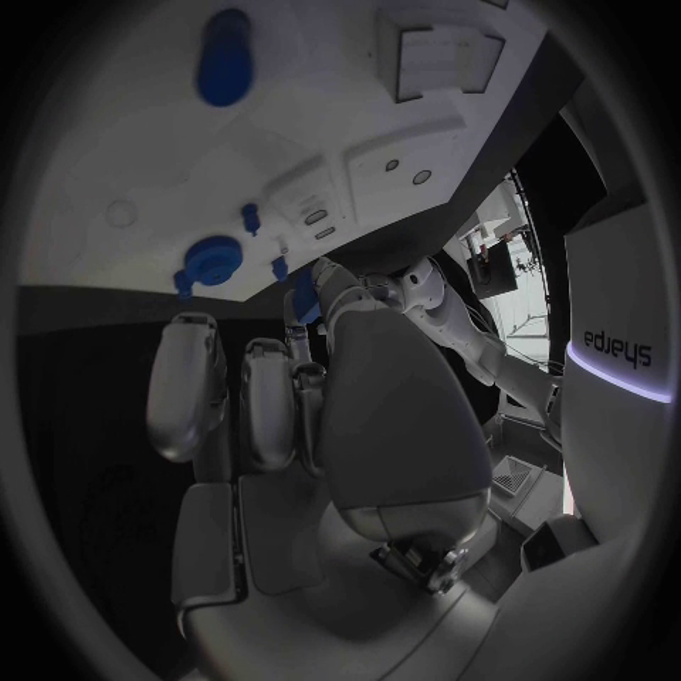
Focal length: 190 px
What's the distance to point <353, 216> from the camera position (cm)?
Approx. 21.3 centimetres
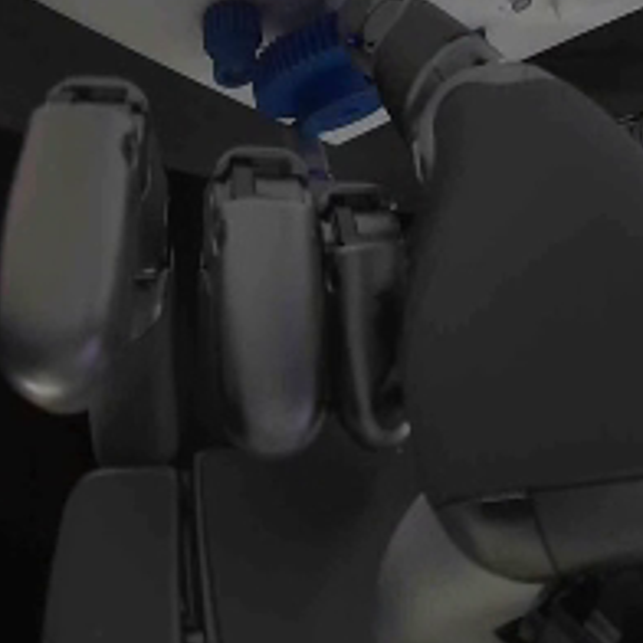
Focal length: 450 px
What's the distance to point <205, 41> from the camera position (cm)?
Approx. 13.8 centimetres
